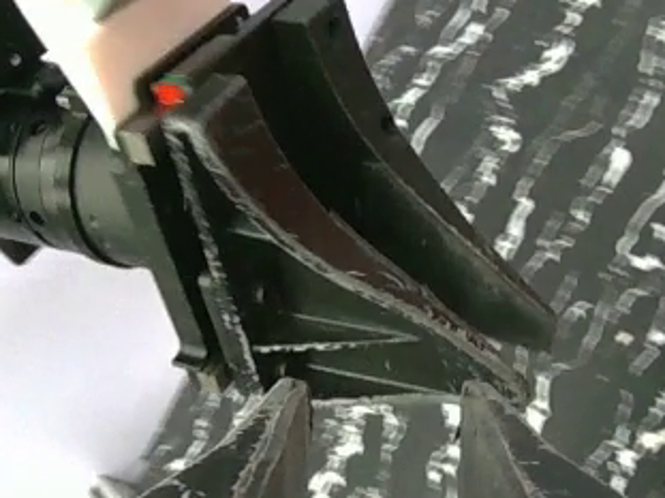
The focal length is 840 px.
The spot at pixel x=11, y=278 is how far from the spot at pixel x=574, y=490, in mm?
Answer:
712
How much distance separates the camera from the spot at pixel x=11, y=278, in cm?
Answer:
73.7
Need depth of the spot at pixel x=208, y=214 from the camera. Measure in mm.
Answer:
218
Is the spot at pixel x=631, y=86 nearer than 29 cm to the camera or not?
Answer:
no
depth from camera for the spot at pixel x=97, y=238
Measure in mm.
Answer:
258
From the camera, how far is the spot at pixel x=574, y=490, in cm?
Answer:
9.2
